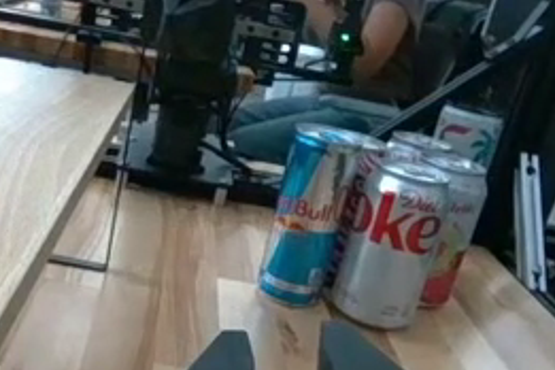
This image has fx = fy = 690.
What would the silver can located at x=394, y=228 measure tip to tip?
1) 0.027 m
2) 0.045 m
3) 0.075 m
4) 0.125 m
4
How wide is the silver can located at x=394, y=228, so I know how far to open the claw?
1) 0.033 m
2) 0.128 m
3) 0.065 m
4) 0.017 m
3
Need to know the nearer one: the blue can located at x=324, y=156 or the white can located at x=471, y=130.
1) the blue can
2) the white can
1
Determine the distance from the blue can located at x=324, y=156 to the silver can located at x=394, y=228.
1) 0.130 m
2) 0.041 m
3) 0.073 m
3
